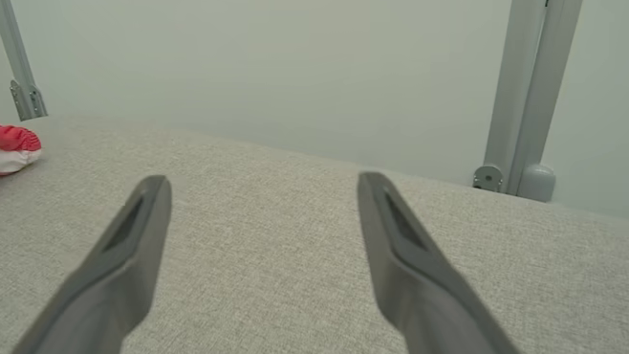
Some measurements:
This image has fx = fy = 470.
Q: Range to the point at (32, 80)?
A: That's 100.9 cm.
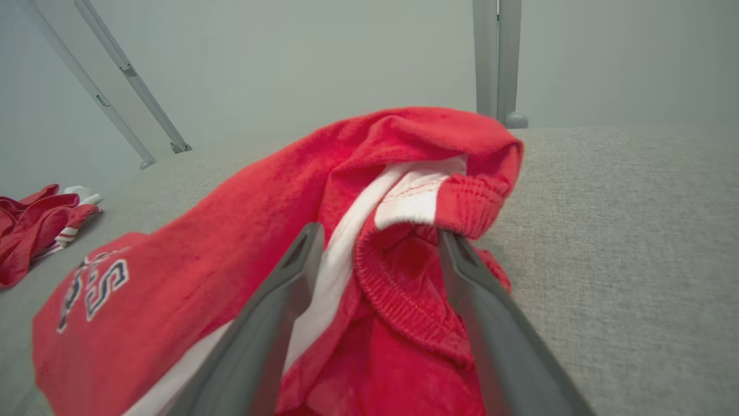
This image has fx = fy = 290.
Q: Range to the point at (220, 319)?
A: That's 9.9 cm.
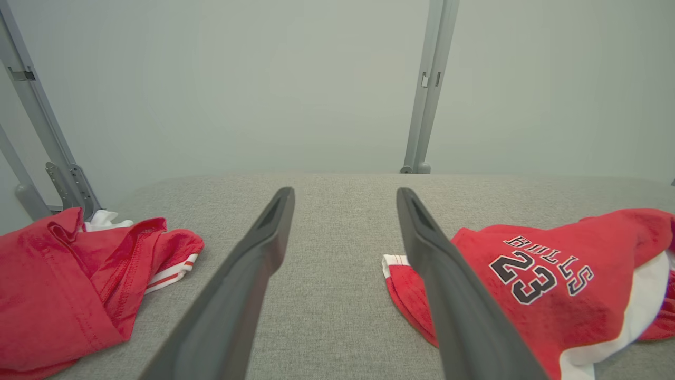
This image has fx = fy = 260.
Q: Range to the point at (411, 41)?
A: That's 60.3 cm.
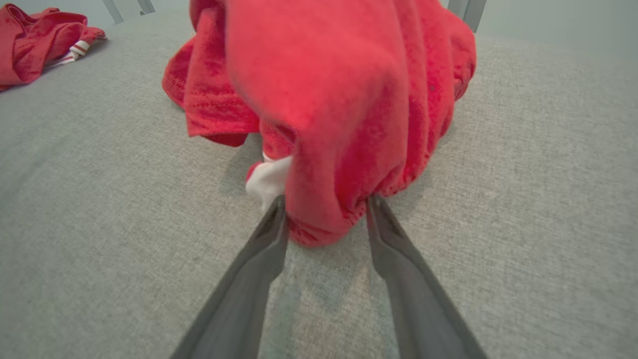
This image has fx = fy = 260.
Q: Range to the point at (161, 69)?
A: That's 25.7 cm.
